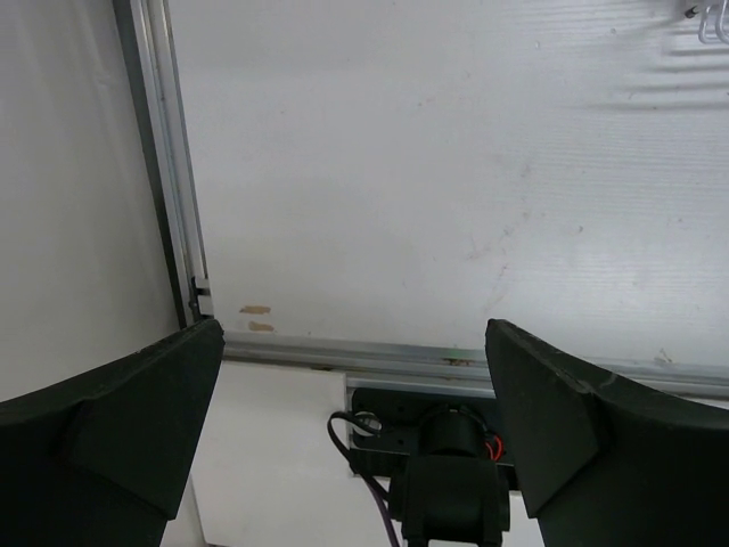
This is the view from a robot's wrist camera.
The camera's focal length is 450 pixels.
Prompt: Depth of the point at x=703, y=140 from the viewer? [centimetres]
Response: 31.6 centimetres

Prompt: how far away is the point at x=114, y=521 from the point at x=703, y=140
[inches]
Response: 15.7 inches

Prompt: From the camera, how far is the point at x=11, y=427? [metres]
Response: 0.064 metres

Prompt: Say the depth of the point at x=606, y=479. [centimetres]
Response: 7.2 centimetres

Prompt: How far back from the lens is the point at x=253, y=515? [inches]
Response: 21.0 inches

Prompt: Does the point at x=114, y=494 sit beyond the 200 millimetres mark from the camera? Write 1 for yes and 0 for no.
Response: 0

